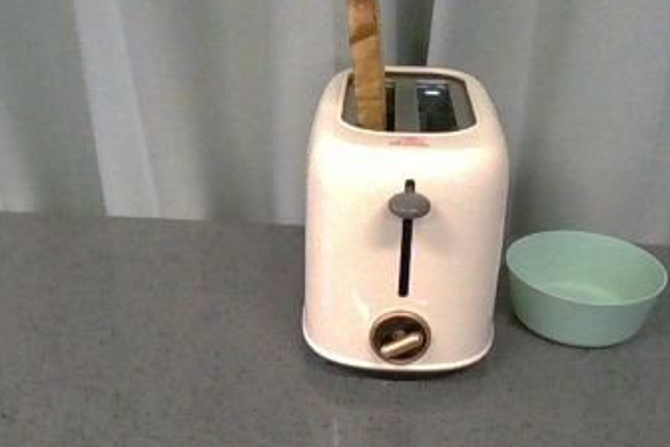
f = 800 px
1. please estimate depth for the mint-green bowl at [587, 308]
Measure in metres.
around 0.565 m
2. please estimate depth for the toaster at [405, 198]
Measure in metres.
around 0.462 m
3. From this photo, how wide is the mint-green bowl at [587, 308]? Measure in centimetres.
around 11.2 cm
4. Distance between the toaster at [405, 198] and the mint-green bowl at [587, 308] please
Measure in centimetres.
around 18.2 cm
